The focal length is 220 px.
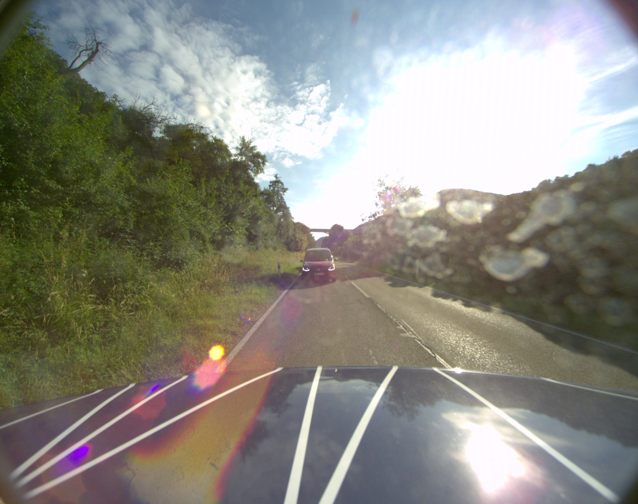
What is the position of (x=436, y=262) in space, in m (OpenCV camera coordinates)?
(9.14, 0.67, 17.66)

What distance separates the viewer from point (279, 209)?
3606 cm

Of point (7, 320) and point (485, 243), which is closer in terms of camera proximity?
point (7, 320)

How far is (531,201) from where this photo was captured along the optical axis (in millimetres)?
8708

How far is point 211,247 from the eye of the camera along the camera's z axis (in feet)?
42.9

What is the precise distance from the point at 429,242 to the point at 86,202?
59.4 feet

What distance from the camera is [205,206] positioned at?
12889 mm

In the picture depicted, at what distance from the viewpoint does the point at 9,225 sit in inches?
187

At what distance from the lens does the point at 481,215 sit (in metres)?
12.6

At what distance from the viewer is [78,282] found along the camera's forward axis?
4.05 m

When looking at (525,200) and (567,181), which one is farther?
(525,200)

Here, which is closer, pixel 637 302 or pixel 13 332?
pixel 13 332

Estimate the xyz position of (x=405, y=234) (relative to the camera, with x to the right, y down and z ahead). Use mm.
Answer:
(8870, -2091, 23235)

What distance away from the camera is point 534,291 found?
8.67 metres

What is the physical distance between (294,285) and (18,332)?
8.86 m

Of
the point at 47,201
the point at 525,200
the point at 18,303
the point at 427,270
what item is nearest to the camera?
the point at 18,303

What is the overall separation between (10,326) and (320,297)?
6674mm

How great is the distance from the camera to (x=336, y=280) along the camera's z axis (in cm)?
1300

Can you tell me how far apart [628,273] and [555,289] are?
2.02m

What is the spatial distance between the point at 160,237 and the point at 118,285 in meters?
3.78

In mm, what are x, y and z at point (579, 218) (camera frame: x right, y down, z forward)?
(7811, -1096, 6757)

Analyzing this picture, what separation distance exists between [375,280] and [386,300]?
5100 millimetres

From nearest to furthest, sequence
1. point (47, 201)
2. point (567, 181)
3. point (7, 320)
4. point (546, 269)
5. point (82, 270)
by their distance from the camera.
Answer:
point (7, 320) < point (82, 270) < point (47, 201) < point (567, 181) < point (546, 269)
